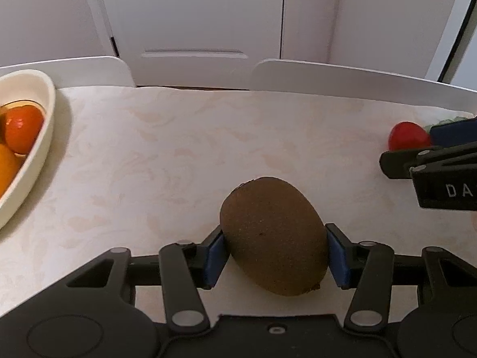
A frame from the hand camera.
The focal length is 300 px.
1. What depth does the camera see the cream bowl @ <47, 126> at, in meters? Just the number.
0.176
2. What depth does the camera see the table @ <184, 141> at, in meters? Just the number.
0.213
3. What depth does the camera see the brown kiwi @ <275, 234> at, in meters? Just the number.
0.128
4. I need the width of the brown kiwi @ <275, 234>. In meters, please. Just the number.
0.045
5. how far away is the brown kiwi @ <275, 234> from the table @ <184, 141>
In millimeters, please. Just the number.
117
